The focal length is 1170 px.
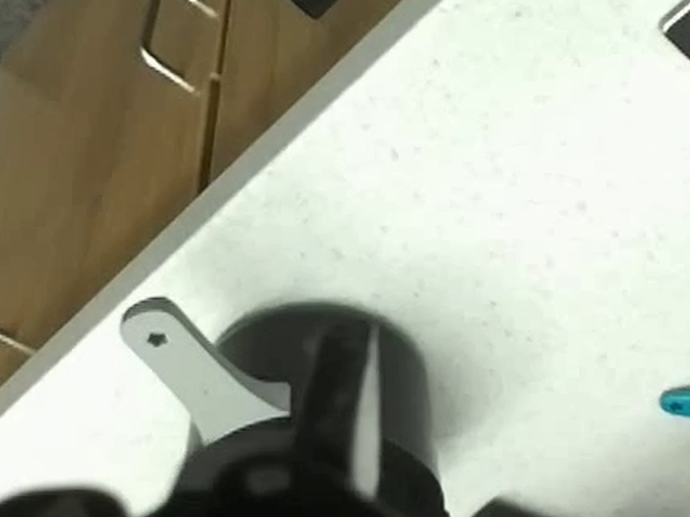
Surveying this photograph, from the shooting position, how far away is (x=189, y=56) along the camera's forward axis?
26.98 inches

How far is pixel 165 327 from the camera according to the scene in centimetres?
43.5

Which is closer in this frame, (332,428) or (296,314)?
(332,428)

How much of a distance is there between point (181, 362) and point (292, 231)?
0.085 metres

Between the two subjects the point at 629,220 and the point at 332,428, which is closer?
the point at 332,428

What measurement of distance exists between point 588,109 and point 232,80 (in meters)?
0.209

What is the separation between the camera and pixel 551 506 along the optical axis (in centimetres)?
65.7

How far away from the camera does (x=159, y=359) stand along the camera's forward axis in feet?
1.458

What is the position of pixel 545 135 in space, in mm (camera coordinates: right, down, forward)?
(82, -51, 473)

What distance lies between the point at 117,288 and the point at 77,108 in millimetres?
360

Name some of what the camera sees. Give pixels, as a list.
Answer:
- pot [304,336]

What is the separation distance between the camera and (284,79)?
0.553 metres

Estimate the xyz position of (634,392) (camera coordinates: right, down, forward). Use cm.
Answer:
(14.8, 6.9, 59.0)

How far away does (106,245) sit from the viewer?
619mm

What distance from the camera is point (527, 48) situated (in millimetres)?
445

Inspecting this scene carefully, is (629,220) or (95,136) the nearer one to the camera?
(629,220)

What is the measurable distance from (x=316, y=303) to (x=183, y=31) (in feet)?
0.871

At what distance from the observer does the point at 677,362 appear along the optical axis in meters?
0.574
